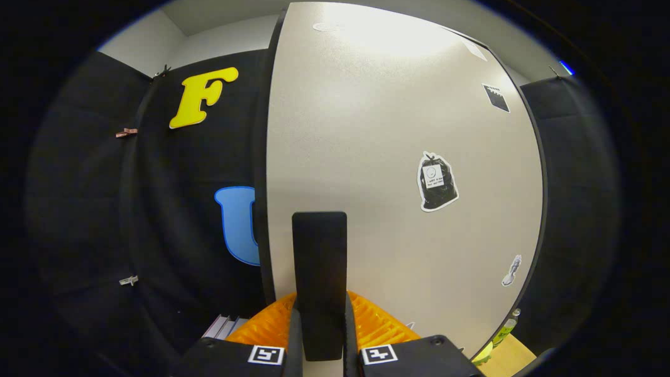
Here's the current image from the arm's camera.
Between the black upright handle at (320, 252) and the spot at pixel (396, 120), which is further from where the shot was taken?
the spot at pixel (396, 120)
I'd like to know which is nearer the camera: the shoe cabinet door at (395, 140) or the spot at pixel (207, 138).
the shoe cabinet door at (395, 140)
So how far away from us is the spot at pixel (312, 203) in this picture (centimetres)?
15.4 centimetres
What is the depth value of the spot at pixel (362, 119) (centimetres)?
16.2 centimetres
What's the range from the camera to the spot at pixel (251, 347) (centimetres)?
5.7 centimetres
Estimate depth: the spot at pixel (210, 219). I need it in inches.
21.4 inches
